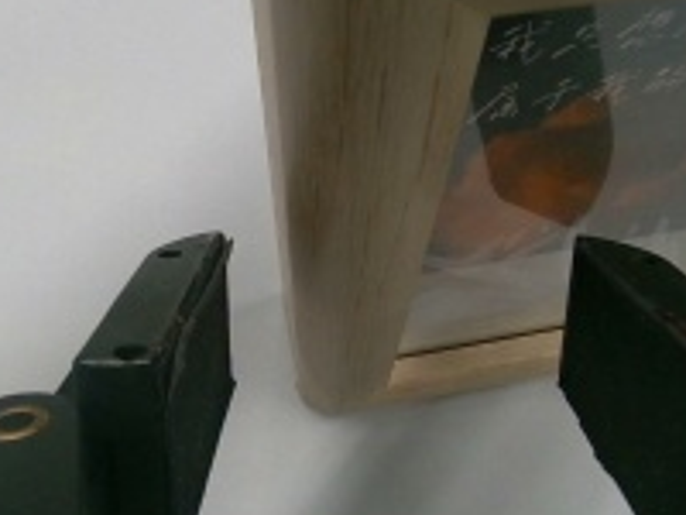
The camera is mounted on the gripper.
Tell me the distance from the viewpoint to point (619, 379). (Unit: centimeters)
Its depth is about 8.4 centimeters.
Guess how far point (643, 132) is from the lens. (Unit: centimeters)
I'd estimate 8.3 centimeters.
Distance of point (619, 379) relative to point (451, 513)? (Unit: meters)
Roughly 0.068 meters in a straight line.
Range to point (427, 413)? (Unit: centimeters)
Its depth is about 15.0 centimeters.
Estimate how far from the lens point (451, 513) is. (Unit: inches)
It's about 5.6 inches away.
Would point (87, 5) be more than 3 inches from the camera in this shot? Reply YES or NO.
YES
